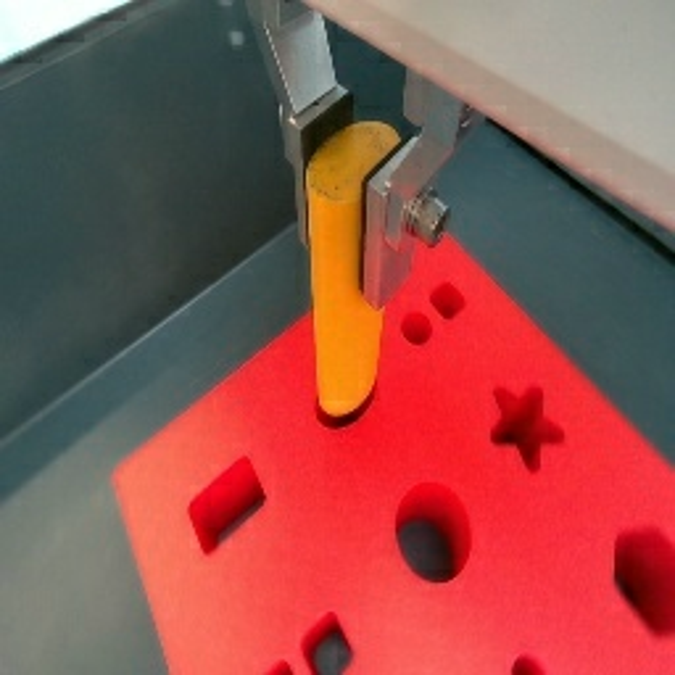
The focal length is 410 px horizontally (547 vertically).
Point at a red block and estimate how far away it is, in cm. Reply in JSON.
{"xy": [547, 520], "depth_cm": 19.2}
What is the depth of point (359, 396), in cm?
19.6
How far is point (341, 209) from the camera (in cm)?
12.3
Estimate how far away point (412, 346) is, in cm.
23.9
